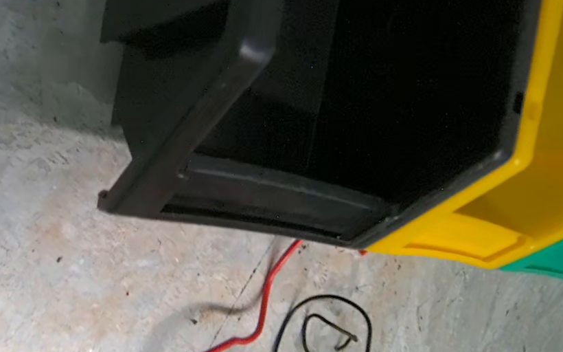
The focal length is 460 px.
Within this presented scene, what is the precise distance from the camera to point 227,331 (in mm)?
213

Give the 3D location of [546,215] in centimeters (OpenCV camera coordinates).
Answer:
(12.7, 2.0, 27.2)

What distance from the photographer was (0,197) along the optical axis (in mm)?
134

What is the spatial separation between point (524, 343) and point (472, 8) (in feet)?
1.18

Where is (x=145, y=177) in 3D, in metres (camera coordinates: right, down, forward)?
(-0.037, 0.001, 0.120)

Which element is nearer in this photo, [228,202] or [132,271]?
[228,202]

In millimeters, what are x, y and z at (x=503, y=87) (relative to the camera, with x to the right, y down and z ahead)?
(66, -25, 169)

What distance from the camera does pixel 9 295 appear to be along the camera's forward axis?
140 millimetres

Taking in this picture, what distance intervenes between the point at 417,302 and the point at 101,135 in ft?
0.79

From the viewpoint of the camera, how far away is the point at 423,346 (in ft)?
1.11

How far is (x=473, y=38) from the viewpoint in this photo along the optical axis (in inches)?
7.03

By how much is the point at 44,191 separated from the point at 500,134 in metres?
0.15

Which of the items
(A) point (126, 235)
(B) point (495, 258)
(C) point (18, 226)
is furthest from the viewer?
(B) point (495, 258)

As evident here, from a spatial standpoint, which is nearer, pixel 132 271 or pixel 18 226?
pixel 18 226

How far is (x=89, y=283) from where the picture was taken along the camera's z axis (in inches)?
6.33

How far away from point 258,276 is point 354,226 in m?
0.06

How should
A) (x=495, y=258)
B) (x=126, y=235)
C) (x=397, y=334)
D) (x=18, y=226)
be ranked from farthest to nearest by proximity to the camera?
(x=397, y=334), (x=495, y=258), (x=126, y=235), (x=18, y=226)

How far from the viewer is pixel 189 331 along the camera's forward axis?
0.648 feet

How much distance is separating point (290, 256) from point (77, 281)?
11.0 cm

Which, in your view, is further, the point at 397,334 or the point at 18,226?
the point at 397,334

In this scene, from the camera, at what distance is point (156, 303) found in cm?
18.3

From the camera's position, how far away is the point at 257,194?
145 millimetres

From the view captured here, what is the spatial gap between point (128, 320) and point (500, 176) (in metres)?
0.14
